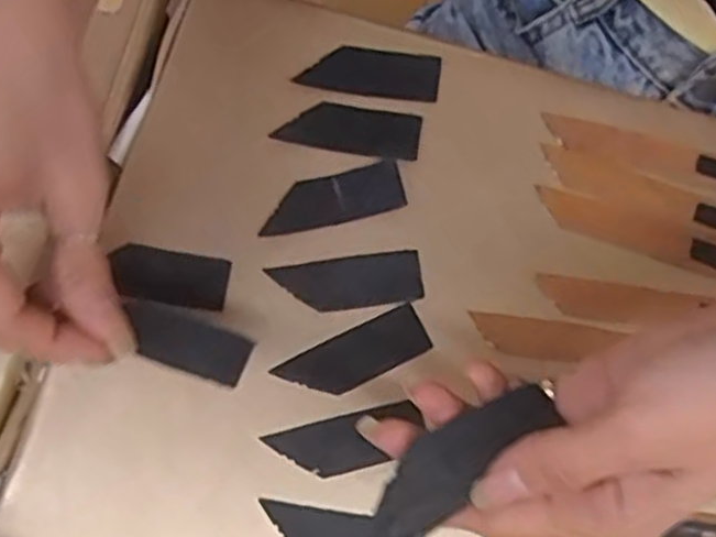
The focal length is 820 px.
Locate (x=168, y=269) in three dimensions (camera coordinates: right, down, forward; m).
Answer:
(-0.081, 0.000, 0.350)

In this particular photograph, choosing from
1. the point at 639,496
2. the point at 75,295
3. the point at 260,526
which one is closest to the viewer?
the point at 639,496

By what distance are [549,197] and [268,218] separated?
0.125m

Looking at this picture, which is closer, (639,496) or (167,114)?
(639,496)

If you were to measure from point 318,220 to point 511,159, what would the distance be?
0.299 feet

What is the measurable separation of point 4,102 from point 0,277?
56mm

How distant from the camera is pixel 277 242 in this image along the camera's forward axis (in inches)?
13.98

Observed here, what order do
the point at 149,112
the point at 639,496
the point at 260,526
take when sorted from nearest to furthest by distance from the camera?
the point at 639,496, the point at 260,526, the point at 149,112

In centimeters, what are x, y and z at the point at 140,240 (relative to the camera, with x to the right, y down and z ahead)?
(-9.5, -1.2, 35.5)

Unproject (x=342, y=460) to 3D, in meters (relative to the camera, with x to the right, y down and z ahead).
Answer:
(-0.006, 0.079, 0.335)

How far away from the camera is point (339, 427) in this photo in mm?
339

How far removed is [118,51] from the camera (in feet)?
1.209

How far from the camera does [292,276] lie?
13.90 inches

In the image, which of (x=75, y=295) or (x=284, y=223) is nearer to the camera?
(x=75, y=295)

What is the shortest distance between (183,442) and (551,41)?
28.8 cm

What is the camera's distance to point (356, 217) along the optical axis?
35.8 centimetres

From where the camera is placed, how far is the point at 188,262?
0.352 m

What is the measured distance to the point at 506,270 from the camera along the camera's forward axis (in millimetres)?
357

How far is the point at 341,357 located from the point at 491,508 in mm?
102

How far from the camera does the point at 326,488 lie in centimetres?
33.2

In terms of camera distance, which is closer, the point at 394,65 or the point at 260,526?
the point at 260,526

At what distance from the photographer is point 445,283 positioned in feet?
1.163

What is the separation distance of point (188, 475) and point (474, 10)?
0.329m
